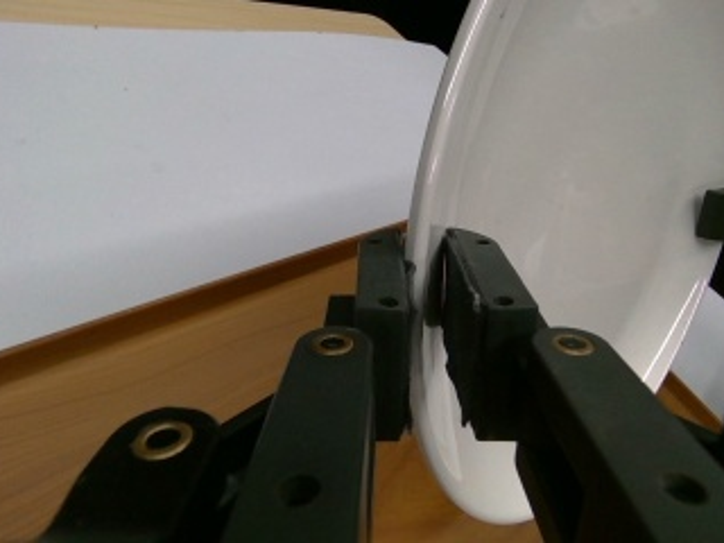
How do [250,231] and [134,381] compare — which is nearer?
[134,381]

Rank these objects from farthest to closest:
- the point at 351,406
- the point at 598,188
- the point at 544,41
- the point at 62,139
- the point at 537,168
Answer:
the point at 62,139, the point at 598,188, the point at 537,168, the point at 544,41, the point at 351,406

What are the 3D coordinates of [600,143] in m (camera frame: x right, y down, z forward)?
(0.082, -0.044, 0.163)

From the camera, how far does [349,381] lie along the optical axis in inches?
2.58

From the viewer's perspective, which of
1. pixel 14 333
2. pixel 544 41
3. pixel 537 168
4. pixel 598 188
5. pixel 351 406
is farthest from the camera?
pixel 14 333

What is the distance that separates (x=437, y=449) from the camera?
10.4 cm

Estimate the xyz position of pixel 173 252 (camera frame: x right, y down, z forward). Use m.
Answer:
(-0.093, -0.009, 0.249)

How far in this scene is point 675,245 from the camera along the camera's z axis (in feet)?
0.679

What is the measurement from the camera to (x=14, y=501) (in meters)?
0.160

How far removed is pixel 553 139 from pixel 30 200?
0.757ft

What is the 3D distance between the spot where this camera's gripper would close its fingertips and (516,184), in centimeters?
5.0

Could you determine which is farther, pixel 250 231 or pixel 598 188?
pixel 250 231

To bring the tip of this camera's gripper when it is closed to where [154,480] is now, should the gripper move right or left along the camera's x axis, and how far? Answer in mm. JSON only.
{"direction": "left", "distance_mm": 39}

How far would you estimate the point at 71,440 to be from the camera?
6.95 inches

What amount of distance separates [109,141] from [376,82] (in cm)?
26.4

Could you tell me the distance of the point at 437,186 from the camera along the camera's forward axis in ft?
0.324

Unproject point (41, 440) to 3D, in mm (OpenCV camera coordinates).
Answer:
(-109, 58, 173)

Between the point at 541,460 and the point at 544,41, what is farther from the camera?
the point at 544,41

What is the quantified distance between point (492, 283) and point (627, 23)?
11.1 centimetres

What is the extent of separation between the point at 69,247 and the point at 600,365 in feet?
0.764

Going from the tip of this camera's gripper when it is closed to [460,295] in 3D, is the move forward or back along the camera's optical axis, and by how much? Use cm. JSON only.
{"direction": "back", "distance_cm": 2.2}

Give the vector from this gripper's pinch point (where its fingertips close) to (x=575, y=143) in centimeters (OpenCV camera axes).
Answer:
(5.3, -4.4, 4.5)

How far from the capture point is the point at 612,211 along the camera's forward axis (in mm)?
181

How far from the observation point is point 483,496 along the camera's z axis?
12.9 centimetres

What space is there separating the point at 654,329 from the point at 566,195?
0.097 m

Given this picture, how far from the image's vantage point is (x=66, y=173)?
254 mm

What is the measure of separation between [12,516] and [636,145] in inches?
9.52
